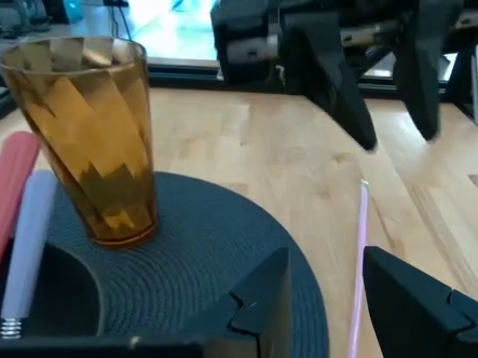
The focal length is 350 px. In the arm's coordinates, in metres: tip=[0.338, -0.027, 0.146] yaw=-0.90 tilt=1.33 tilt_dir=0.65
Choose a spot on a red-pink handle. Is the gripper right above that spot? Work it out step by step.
Red-pink handle: at (14, 162)
Where the gripper would land: below the image
Gap right in the image: about -0.175 m
Gap up in the image: about 0.104 m
Image right, in the arm's axes = (cos(yaw), sin(yaw)) = (cos(-0.90), sin(-0.90)) = (0.622, -0.783)
Image up, in the arm's axes = (-sin(yaw), cos(yaw)) = (0.783, 0.622)
Move = gap right * image right + gap up * image up = -0.175 * (0.622, -0.783) + 0.104 * (0.783, 0.622) = (-0.027, 0.202) m
Goal = tip + move = (0.338, -0.027) + (-0.027, 0.202) = (0.311, 0.175) m
Distance to move = sqrt((-0.027)^2 + 0.202^2) = 0.204 m
Lined up (within 0.02 m)? 0.204 >= 0.02, so no
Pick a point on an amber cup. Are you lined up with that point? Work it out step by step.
Amber cup: at (77, 76)
Where the gripper would land: below the image
Gap right in the image: about -0.142 m
Gap up in the image: about 0.135 m
Image right, in the arm's axes = (cos(yaw), sin(yaw)) = (cos(-0.90), sin(-0.90)) = (0.622, -0.783)
Image up, in the arm's axes = (-sin(yaw), cos(yaw)) = (0.783, 0.622)
Move = gap right * image right + gap up * image up = -0.142 * (0.622, -0.783) + 0.135 * (0.783, 0.622) = (0.017, 0.195) m
Goal = tip + move = (0.338, -0.027) + (0.017, 0.195) = (0.355, 0.168) m
Distance to move = sqrt(0.017^2 + 0.195^2) = 0.196 m
Lined up (within 0.02 m)? 0.196 >= 0.02, so no
